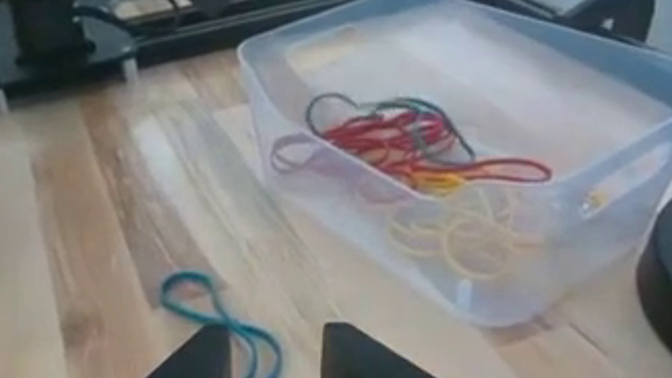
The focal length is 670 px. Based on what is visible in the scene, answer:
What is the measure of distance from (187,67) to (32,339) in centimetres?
30.7

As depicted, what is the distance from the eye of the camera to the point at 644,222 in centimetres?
34.9

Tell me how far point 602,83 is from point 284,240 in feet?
0.820

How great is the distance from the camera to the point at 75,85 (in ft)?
1.713

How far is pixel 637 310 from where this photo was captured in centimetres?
32.0

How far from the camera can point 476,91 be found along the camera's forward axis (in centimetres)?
49.7

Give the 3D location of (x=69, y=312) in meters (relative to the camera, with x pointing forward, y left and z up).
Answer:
(0.310, 0.130, -0.060)

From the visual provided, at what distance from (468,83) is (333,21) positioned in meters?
0.135

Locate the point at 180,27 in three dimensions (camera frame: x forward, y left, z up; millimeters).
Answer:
(580, 135, 140)

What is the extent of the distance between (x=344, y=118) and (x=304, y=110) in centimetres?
3.2

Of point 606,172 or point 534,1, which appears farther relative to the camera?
point 534,1

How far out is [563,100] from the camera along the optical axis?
483 millimetres

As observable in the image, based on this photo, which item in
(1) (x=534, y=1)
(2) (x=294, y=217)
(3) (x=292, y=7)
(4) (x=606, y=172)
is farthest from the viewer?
(3) (x=292, y=7)

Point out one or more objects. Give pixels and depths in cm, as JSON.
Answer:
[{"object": "bin", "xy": [482, 127], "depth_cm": 45.6}]

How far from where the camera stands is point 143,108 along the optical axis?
0.488 meters

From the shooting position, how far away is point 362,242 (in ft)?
1.152

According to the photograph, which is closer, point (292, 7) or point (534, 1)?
point (534, 1)

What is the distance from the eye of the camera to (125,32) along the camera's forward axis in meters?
0.547
